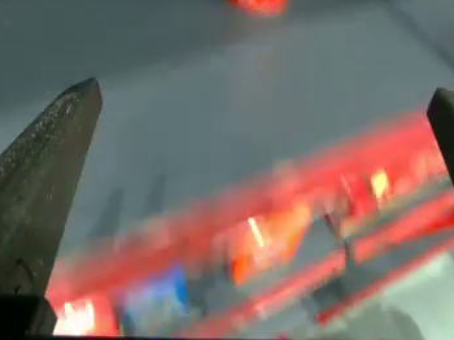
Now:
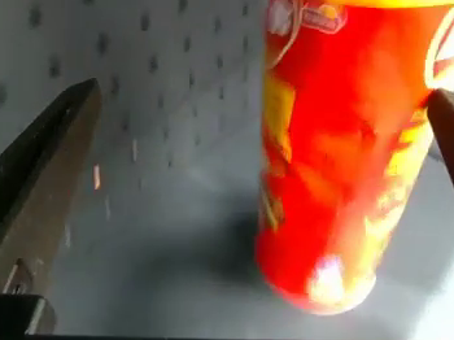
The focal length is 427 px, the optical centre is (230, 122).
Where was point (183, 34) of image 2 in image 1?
out of view
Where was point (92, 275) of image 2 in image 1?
out of view
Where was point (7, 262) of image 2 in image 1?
on the gripper
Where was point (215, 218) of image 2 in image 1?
out of view
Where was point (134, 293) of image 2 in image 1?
out of view
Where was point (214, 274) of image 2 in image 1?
out of view
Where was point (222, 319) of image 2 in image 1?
out of view
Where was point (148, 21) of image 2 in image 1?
out of view
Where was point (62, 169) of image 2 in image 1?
on the gripper
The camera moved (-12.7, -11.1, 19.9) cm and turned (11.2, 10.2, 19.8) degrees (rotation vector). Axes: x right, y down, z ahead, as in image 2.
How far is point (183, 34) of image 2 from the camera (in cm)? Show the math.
Match in image 1: out of view, so can't triangulate
Depth by eye ≈ 23.0 cm
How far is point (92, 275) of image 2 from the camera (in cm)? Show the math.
Match in image 1: out of view, so can't triangulate
Depth by eye ≈ 22.8 cm
